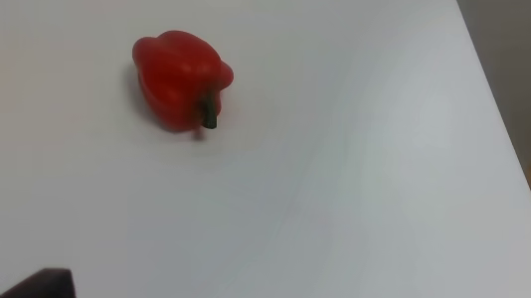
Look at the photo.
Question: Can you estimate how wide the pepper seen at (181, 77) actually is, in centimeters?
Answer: 6.4 cm

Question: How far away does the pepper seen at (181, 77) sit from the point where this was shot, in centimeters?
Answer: 39.8 cm

